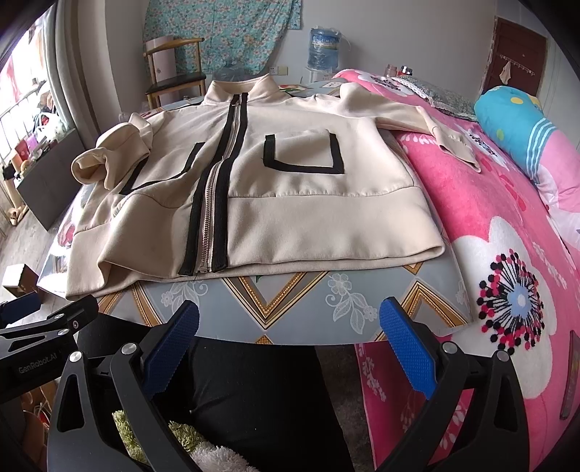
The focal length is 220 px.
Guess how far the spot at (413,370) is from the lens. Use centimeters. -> around 6.7 cm
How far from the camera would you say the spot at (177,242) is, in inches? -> around 8.0 in
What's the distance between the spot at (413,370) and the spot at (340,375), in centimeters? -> around 59.6 cm
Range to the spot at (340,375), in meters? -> around 0.547 m
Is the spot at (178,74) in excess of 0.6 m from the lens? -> yes
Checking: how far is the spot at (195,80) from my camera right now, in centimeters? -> around 104.7 cm
